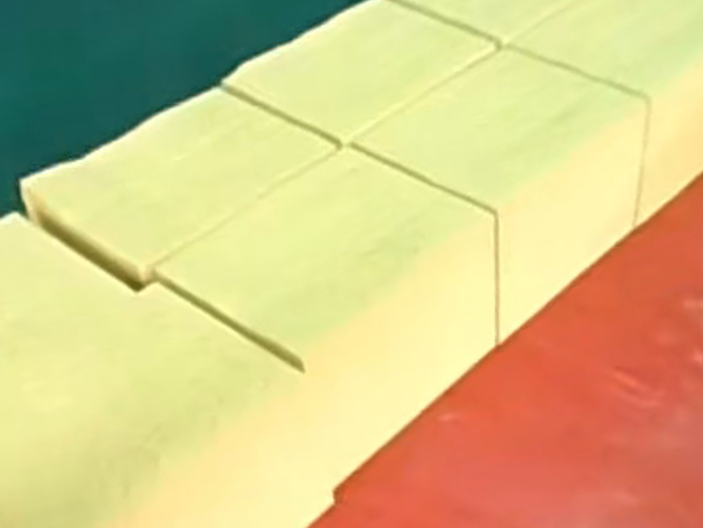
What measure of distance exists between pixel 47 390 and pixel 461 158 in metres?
0.285

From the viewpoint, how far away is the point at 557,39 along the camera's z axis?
0.797 m

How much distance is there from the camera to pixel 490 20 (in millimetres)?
813

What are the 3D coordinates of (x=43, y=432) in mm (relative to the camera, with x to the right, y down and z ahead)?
(-148, 81, 523)

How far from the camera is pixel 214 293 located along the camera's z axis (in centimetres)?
59.8

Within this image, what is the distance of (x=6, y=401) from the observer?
54.2 cm

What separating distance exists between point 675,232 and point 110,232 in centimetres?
39.1

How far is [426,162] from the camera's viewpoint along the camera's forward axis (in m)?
0.678

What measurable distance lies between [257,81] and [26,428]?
0.318 meters

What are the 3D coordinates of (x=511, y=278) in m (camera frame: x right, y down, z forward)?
(0.098, 0.010, 0.680)

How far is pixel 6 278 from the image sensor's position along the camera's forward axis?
2.011 feet

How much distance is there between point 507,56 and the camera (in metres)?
0.775

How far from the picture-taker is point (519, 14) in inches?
32.17

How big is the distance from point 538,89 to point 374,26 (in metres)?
0.136

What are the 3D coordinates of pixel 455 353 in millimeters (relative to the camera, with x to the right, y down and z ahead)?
(63, 55, 666)

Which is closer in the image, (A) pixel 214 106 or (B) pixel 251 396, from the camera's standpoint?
(B) pixel 251 396

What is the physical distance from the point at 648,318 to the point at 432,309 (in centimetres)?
17.4

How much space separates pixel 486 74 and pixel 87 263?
302 mm

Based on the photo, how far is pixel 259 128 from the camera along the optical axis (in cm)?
71.6

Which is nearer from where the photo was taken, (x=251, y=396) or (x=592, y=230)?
(x=251, y=396)

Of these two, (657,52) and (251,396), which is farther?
(657,52)
